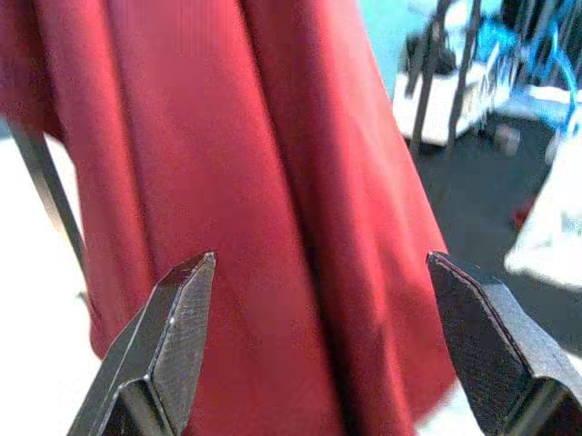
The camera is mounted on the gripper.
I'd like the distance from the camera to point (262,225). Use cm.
11
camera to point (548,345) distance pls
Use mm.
71
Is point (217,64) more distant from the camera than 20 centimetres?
No
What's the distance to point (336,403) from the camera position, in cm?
12
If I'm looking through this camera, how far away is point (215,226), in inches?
4
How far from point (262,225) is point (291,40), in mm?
50
